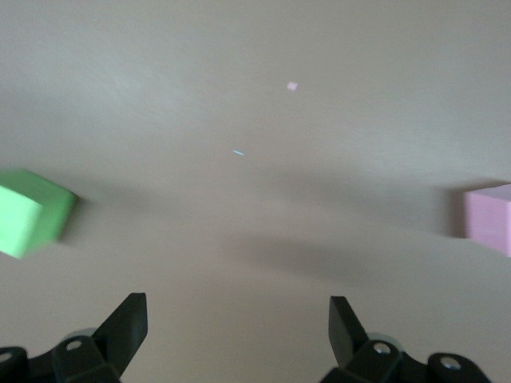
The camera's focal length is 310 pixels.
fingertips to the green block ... 0.236 meters.
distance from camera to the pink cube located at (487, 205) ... 0.337 meters.
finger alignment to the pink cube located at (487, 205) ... Right by 0.262 meters, up by 0.035 meters.
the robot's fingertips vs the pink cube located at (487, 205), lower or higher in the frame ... Lower.
